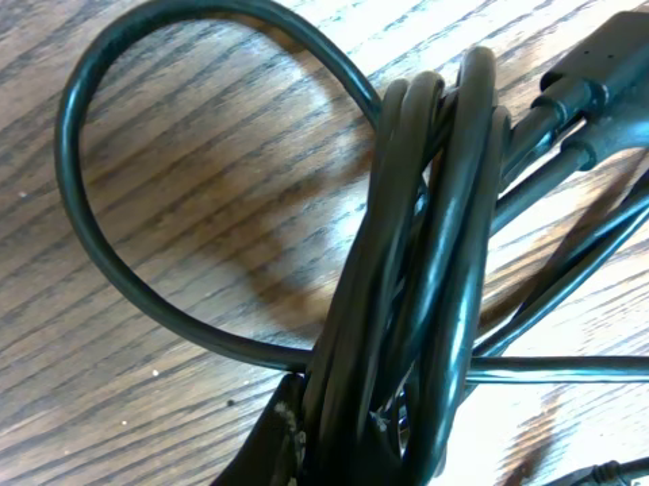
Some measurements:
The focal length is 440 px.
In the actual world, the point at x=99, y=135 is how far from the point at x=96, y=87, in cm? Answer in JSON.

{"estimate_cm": 1.1}

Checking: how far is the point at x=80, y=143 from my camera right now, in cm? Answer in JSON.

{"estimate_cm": 10.4}

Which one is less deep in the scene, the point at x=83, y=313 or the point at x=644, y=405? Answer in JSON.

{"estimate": "point at x=83, y=313"}

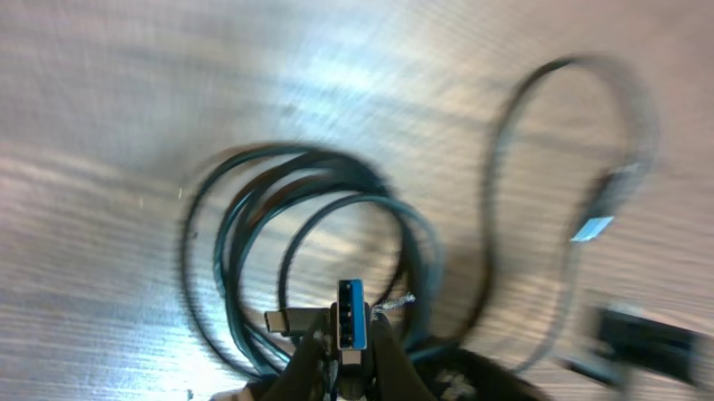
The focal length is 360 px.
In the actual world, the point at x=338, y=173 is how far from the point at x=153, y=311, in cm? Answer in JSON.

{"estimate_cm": 13.0}

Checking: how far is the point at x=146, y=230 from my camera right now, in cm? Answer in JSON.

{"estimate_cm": 19.1}

